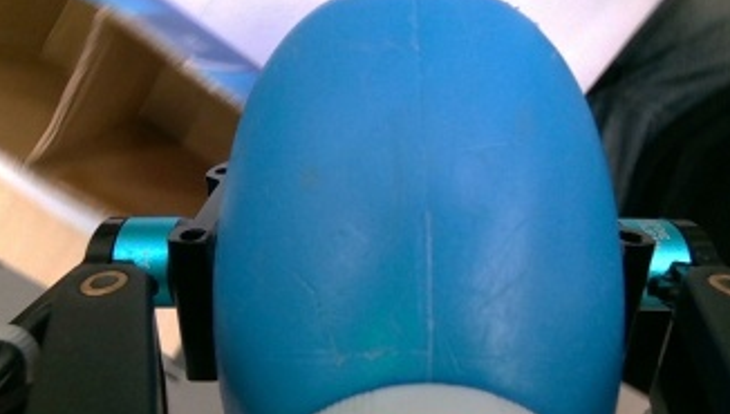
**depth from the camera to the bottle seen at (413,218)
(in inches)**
Around 2.6 inches

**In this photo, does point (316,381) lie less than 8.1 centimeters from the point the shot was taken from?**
Yes

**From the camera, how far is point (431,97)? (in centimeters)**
Around 7.0 centimeters

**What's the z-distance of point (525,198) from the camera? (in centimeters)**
Around 6.7 centimeters

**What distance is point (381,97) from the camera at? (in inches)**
Around 2.8 inches

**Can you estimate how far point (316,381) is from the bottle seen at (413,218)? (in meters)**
Around 0.024 meters

